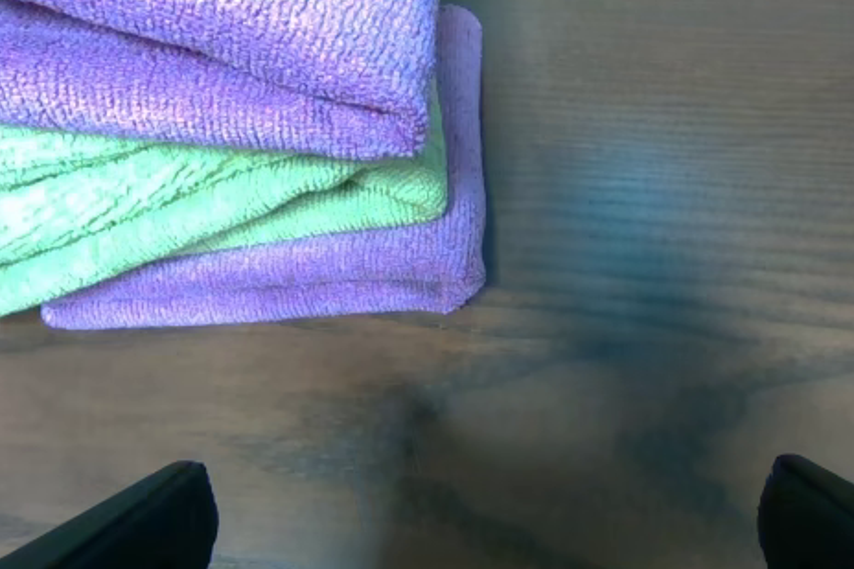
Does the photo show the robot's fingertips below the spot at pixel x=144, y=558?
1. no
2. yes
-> 1.
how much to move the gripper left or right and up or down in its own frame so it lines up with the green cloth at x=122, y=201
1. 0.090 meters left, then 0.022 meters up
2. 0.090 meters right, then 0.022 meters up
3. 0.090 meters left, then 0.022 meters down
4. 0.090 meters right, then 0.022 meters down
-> 1.
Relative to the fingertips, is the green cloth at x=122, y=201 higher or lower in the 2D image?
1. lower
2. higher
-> 2.
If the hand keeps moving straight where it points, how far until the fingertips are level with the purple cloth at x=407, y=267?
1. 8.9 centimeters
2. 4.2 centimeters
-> 1.
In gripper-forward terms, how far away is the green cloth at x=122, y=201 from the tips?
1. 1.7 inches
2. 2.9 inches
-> 2.
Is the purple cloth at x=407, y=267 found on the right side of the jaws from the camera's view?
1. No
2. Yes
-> 1.
